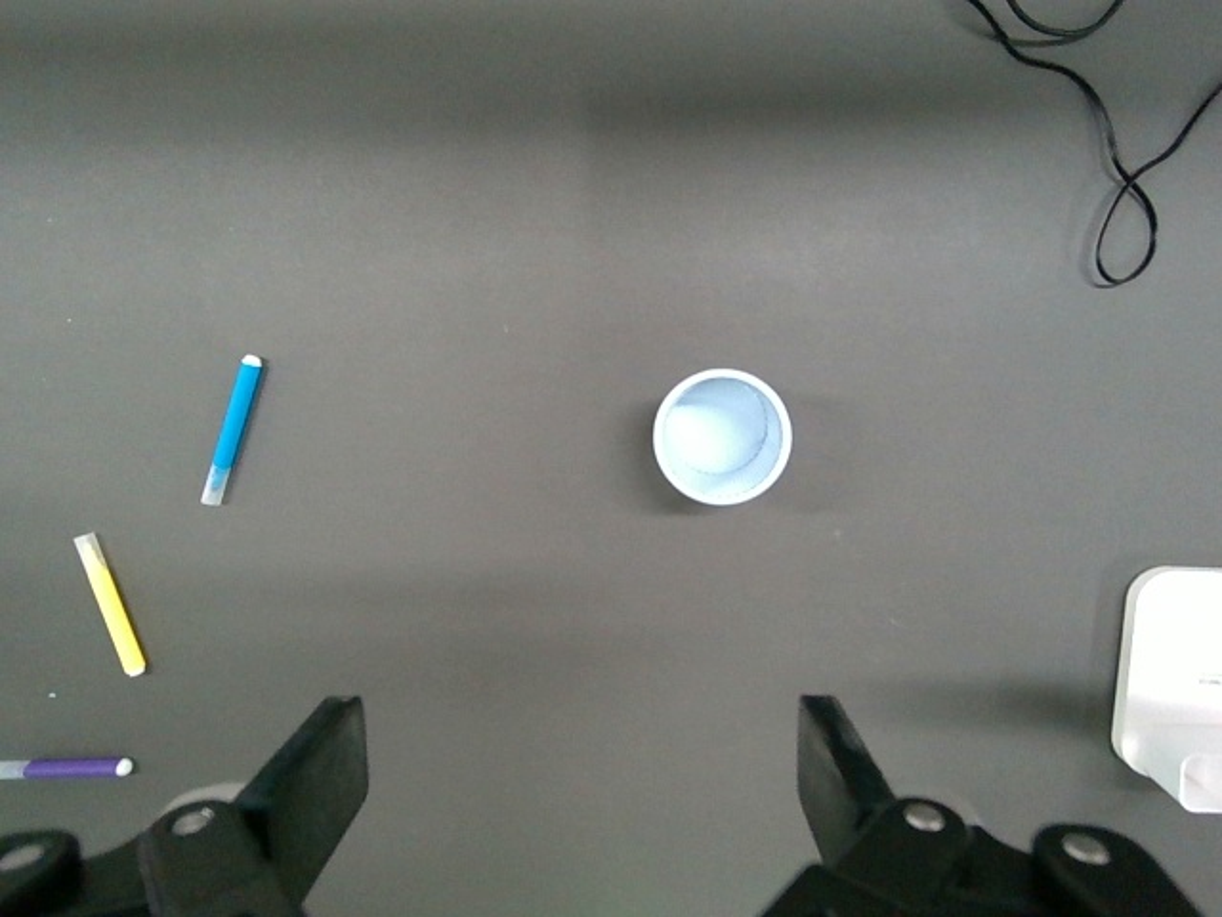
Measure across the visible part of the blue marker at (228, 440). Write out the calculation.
Actual size ~ 13.7 cm
Edges: (209, 506), (254, 355)
Apparent size = sqrt((254 - 209)**2 + (506 - 355)**2) = 158 px
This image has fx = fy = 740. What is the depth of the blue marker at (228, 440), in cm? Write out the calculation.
Depth = focal length * actual size / apparent size = 740 * 13.7 / 158 = 64.2 cm
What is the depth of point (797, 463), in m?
0.585
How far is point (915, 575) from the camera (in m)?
0.589
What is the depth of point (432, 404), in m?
0.604
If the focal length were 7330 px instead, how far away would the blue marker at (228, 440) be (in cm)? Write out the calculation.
Depth = focal length * actual size / apparent size = 7330 * 13.7 / 158 = 635.6 cm
